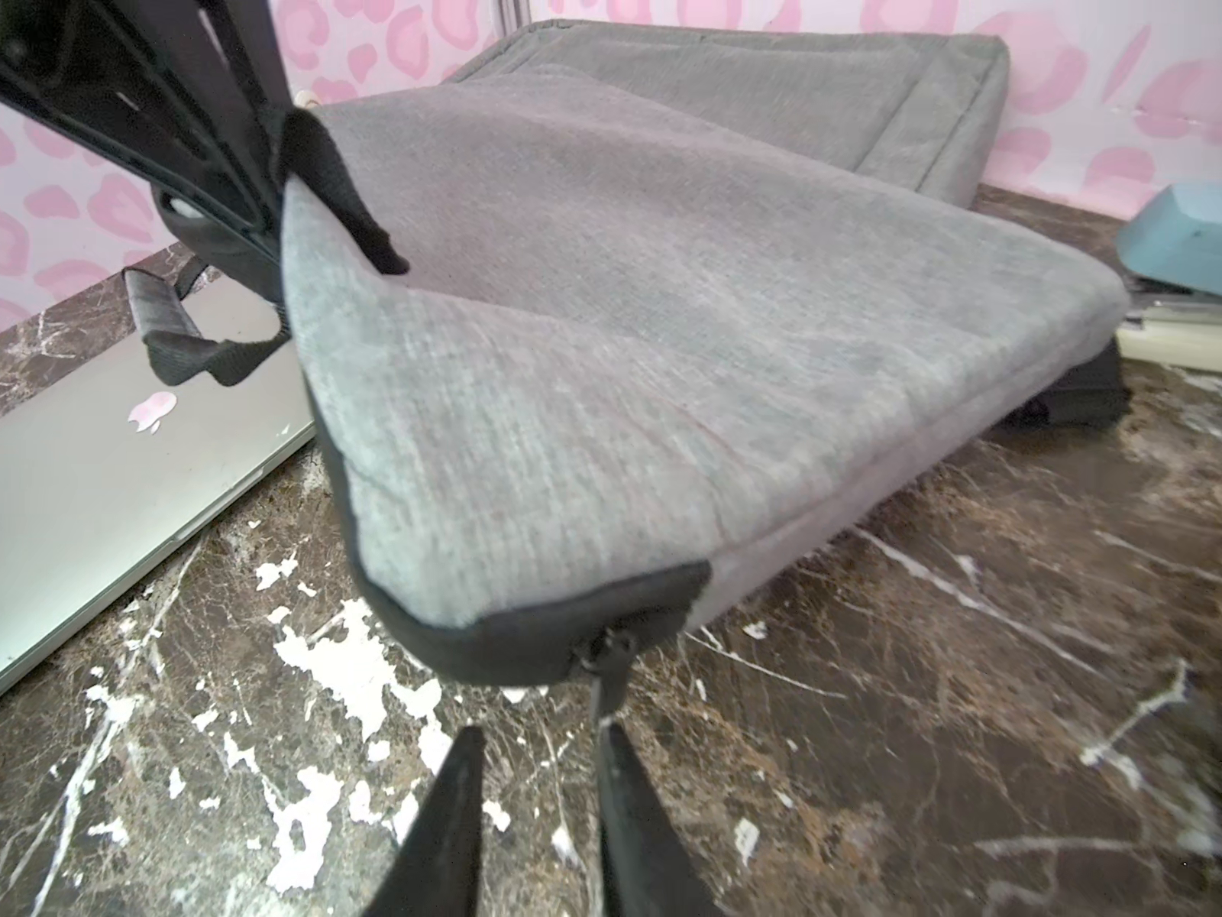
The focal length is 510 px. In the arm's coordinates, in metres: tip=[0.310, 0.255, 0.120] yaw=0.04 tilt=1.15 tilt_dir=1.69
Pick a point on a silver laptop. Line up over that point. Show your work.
Silver laptop: pixel (50, 510)
Spot straight below the gripper: (592, 828)
Error right in the image: about -0.309 m
Error up in the image: about 0.145 m
Image right, in the arm's axes = (cos(yaw), sin(yaw)) = (cos(0.04), sin(0.04)) = (0.999, 0.040)
Image up, in the arm's axes = (-sin(yaw), cos(yaw)) = (-0.040, 0.999)
Move = error right * image right + error up * image up = -0.309 * (0.999, 0.040) + 0.145 * (-0.040, 0.999) = (-0.314, 0.132) m
New position = tip + move = (0.310, 0.255) + (-0.314, 0.132) = (-0.004, 0.387) m
Distance to move = sqrt((-0.314)^2 + 0.132^2) = 0.341 m
Lined up before the move (within 0.02 m)? 0.341 >= 0.02, so no
